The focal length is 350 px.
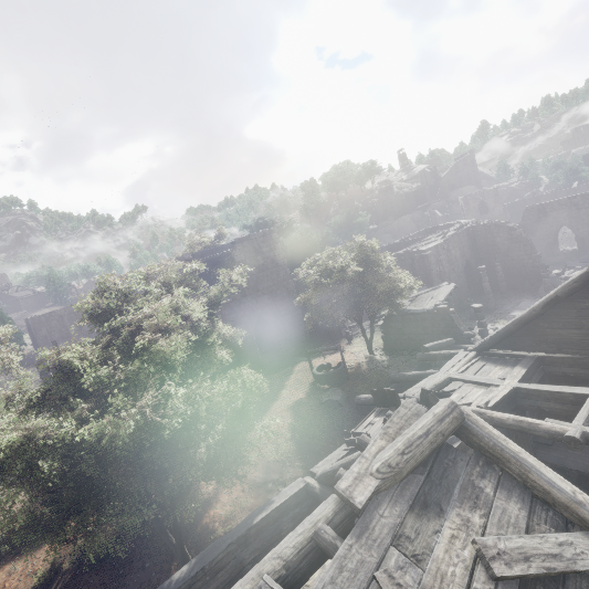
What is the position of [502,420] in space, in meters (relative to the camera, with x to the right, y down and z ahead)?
(5.80, 3.52, 10.28)

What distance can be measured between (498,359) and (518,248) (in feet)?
81.5

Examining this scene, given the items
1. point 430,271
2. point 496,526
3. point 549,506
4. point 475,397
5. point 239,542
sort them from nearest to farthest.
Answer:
point 496,526 → point 549,506 → point 239,542 → point 475,397 → point 430,271

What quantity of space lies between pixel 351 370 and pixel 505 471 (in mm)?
16455

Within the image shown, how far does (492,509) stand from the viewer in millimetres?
4636

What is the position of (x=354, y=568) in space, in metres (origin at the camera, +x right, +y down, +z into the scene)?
(0.60, 2.81, 3.80)

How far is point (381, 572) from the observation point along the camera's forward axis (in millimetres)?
3794

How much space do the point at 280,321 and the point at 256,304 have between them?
7.95 feet

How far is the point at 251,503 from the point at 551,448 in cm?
1081

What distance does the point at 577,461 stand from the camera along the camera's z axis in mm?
12128

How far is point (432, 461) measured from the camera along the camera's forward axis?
5.20 meters

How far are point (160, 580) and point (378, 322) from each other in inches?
758

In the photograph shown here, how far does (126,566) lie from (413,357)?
16643 millimetres

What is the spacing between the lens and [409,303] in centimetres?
2653

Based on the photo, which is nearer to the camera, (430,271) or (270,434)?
(270,434)

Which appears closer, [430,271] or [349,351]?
[349,351]

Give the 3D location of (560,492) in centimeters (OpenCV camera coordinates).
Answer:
(347, 258, 486)

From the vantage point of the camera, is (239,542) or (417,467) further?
(239,542)

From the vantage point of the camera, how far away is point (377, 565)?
390cm

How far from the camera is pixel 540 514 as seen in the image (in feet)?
15.7

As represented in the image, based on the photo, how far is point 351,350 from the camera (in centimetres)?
2562

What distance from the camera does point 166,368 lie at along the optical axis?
1031 centimetres

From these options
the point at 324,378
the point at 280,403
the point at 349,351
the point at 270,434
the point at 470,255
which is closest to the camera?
the point at 270,434
